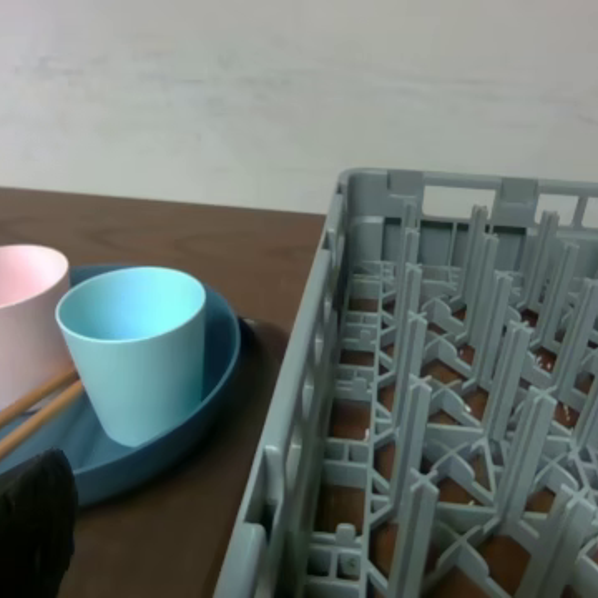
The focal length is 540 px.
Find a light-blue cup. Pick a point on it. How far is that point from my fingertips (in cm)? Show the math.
Where the fingertips would meet: pixel (327, 494), depth ≈ 9.5 cm
Light-blue cup: pixel (132, 313), depth ≈ 31.4 cm
Forward = object depth - fingertip depth = 31.4 - 9.5 = 21.9 cm
Right of the fingertips ≈ -11.5 cm
Down from the fingertips ≈ -2.5 cm
Total distance = √(forward² + right² + down²) = √(21.9² + (-11.5)² + (-2.5)²) = 24.9 cm
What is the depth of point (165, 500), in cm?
28.3
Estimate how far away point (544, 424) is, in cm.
24.1
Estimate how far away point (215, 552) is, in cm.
25.9
